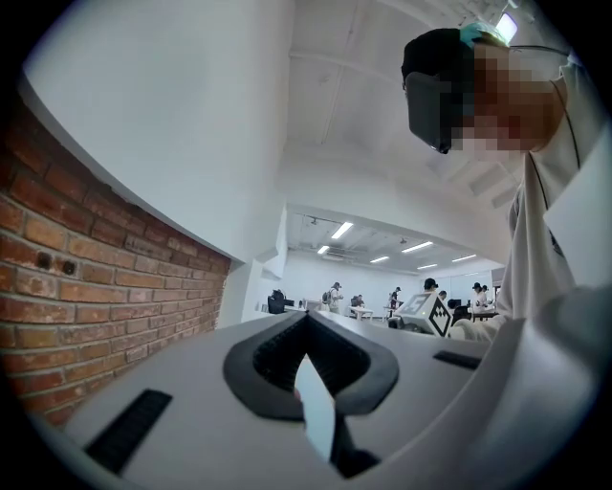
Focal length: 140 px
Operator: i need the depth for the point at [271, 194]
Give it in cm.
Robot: 130.9
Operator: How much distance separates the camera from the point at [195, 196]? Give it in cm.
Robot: 41.4
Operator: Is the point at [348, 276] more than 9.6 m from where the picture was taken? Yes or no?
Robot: no
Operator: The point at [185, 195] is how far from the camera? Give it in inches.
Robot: 14.3
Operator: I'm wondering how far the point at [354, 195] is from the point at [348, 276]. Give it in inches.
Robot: 157.8
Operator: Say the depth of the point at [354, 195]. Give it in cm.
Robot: 154.5
